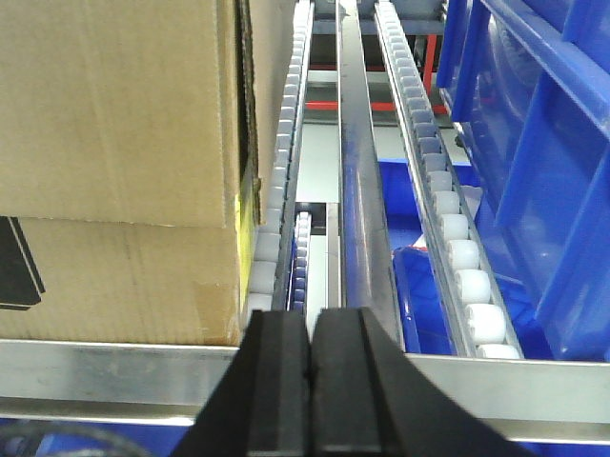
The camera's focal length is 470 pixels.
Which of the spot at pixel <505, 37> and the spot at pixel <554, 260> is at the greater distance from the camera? the spot at pixel <505, 37>
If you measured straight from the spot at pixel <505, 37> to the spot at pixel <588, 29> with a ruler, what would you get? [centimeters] 13.6 centimetres
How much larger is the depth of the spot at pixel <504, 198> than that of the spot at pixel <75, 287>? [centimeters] 13.0 centimetres
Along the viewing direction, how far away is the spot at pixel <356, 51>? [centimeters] 72.7 centimetres
